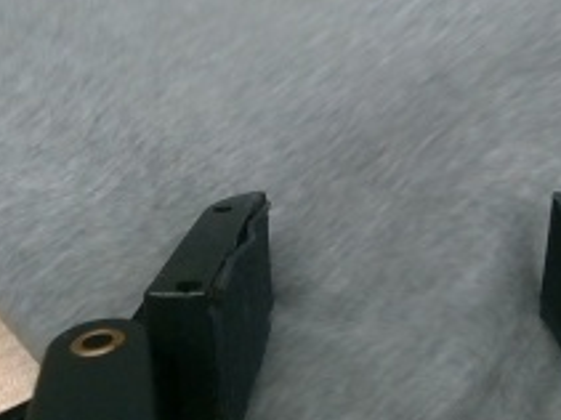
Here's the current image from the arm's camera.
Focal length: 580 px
Quick one: depth of the point at [288, 128]? Use a full sentence. The distance from the camera to the point at [288, 128] is 11.5 centimetres.
Compute the depth of the point at [338, 354] in camera coordinates. Use a full sentence. Relative to the camera, the point at [338, 354] sits at a depth of 9.3 centimetres.
Find the distance between the point at [105, 198] and the camera. Tell me briefly. The scene depth at the point at [105, 198] is 10.7 centimetres.
Is the point at [229, 30] nearer the camera than the point at [261, 163] is? Write 1 for yes and 0 for no. 0
